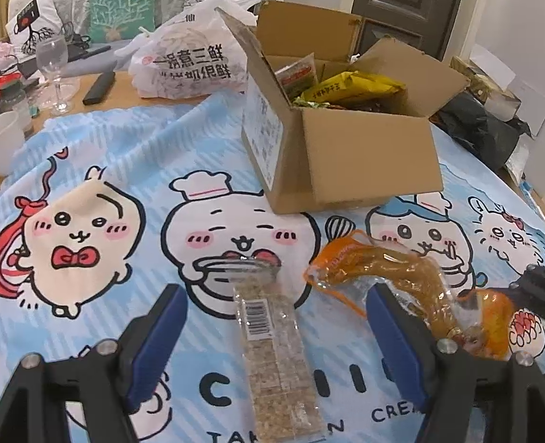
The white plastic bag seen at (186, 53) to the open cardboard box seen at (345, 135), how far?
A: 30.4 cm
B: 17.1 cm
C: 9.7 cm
A
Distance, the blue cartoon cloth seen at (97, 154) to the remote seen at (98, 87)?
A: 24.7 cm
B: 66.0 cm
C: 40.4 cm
A
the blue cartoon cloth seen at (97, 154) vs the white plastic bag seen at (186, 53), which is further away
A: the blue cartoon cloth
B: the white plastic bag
B
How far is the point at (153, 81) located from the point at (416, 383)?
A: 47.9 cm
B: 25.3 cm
A
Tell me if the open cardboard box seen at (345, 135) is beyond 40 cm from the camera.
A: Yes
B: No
B
